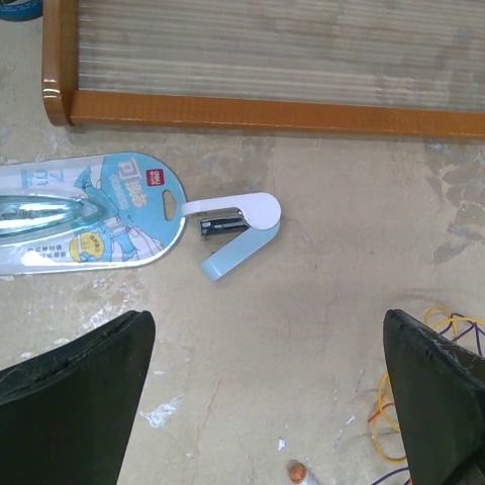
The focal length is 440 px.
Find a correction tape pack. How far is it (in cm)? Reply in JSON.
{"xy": [52, 216], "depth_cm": 28.0}
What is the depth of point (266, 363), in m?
0.31
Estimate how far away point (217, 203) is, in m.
0.29
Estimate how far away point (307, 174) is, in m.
0.33
